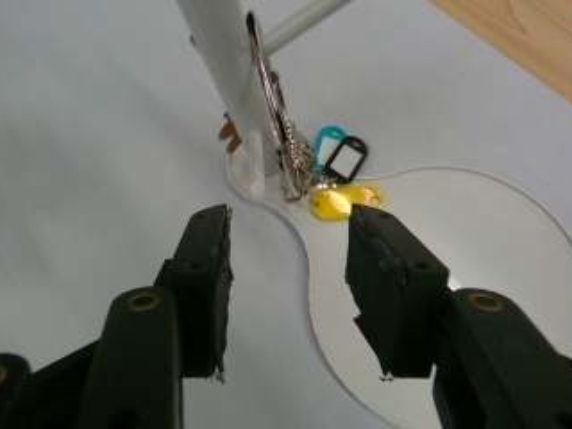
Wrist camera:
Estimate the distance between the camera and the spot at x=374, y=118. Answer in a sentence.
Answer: The depth at the spot at x=374, y=118 is 29.1cm.
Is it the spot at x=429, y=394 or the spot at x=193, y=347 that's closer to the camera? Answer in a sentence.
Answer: Between the spot at x=429, y=394 and the spot at x=193, y=347, the lens is nearest to the spot at x=193, y=347.
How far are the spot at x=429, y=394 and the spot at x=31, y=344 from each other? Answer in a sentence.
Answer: The distance separating the spot at x=429, y=394 and the spot at x=31, y=344 is roughly 28.3cm.
